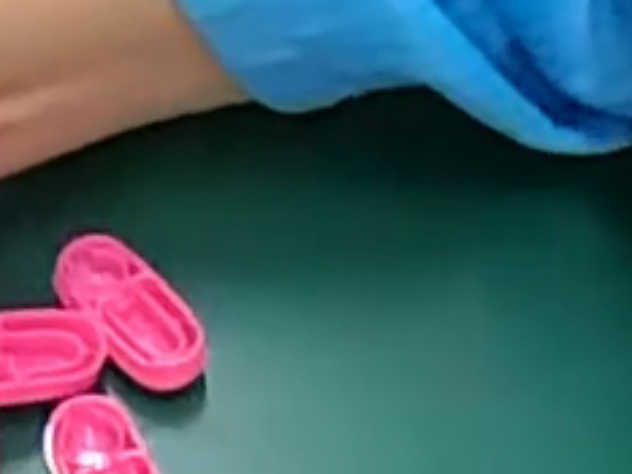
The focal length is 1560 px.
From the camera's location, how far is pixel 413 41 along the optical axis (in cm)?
27.7

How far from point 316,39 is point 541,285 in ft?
0.222

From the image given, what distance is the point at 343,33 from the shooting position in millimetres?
275

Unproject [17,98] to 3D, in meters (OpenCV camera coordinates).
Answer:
(-0.050, -0.023, 0.260)

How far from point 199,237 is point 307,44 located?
5.1cm

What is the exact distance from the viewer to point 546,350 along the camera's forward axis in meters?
0.302

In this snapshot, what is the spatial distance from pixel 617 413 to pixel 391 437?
42 millimetres

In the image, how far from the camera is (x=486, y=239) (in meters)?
0.308

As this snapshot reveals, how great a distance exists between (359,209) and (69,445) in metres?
0.080

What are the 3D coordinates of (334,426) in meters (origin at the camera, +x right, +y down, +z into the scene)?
(0.004, 0.037, 0.307)

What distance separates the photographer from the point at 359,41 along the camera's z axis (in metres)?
0.276

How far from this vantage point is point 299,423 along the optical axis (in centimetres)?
30.7

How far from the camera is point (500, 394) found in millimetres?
302

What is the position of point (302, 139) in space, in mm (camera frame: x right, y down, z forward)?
(-3, -19, 309)

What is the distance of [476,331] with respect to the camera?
0.999 feet

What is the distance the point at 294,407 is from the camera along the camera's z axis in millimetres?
307
